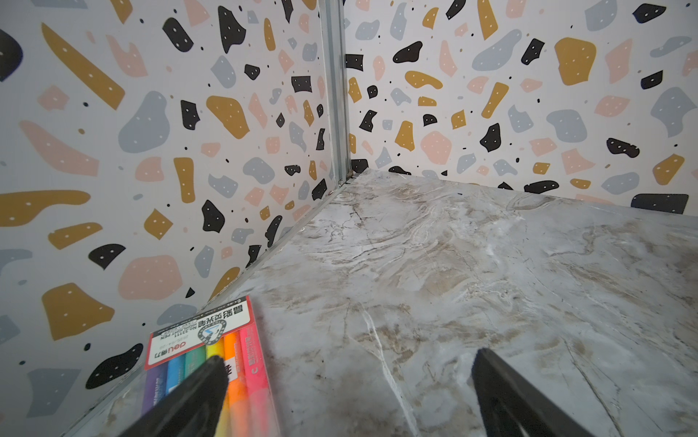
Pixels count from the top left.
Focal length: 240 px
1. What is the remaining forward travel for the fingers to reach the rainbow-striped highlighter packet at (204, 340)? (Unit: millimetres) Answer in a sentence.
In the pointing direction, the distance still to close between the jaws and the rainbow-striped highlighter packet at (204, 340) is 95 mm.
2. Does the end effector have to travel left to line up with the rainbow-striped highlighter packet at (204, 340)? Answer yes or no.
Yes
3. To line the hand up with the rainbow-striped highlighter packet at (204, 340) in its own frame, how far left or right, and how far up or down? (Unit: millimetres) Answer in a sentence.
Move the gripper 129 mm to the left and 100 mm down.
